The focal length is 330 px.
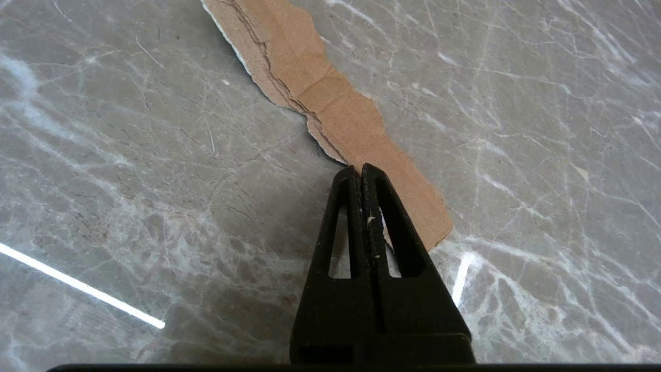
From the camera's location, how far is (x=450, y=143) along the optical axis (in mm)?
144

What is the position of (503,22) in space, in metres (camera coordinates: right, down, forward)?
(0.095, -0.091, 0.183)

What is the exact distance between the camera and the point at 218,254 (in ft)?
0.34

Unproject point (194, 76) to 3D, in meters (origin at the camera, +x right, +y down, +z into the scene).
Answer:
(-0.049, -0.039, 0.118)

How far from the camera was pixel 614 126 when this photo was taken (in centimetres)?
18.5

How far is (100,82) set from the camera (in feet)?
0.35

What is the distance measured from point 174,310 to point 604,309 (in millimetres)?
170

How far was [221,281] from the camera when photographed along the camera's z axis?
0.10 metres

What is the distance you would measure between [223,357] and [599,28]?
27.7 centimetres

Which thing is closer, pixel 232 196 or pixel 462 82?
pixel 232 196

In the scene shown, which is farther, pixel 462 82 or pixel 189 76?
pixel 462 82

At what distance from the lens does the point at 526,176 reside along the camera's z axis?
0.15m

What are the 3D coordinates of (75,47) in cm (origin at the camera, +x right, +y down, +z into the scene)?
(-8.5, -4.6, 10.9)

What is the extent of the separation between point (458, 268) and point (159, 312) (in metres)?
0.10

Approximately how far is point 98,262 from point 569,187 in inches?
7.55

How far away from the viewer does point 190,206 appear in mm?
104

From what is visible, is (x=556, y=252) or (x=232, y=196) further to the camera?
(x=556, y=252)

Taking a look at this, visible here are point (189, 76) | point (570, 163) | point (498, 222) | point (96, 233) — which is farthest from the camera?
point (570, 163)

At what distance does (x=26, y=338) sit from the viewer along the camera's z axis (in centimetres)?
8.3

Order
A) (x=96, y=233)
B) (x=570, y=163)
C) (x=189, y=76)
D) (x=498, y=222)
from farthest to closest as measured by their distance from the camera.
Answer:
(x=570, y=163), (x=498, y=222), (x=189, y=76), (x=96, y=233)

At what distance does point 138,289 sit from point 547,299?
0.487 feet

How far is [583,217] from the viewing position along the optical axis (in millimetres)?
155
